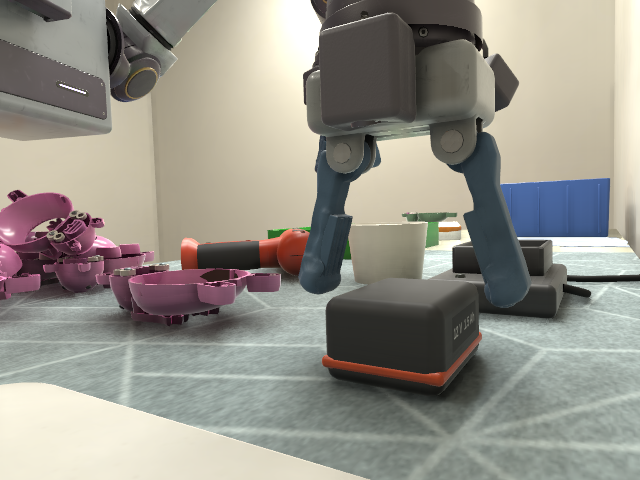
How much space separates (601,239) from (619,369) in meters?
0.831

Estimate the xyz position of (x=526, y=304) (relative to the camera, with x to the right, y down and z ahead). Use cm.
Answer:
(13.1, 4.1, 29.2)

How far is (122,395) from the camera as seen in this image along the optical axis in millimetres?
186

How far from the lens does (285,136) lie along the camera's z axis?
306.6 cm

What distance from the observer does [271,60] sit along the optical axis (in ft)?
10.114

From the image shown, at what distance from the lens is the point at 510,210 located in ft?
3.489

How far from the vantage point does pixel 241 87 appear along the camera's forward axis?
10.597 feet

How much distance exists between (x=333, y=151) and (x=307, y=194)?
110.52 inches

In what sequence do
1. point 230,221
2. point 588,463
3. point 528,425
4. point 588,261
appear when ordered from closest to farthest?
point 588,463 < point 528,425 < point 588,261 < point 230,221

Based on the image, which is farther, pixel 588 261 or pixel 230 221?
pixel 230 221

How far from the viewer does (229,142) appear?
332.1cm

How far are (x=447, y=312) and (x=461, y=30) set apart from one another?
109 mm

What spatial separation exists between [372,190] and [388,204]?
0.134m

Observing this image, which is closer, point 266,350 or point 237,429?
point 237,429

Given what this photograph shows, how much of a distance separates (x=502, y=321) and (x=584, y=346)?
0.059m

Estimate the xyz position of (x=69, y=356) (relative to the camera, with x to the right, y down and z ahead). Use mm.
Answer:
(-132, 61, 242)

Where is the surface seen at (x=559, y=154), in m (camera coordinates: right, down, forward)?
(1.170, -0.418, 2.242)

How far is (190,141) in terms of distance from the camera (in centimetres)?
352.1

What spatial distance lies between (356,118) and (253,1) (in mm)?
3386

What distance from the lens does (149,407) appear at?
0.174 metres

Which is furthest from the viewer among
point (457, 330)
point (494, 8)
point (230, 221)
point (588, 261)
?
point (230, 221)

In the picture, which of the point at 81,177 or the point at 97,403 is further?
the point at 81,177

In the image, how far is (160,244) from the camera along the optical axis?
3.776m
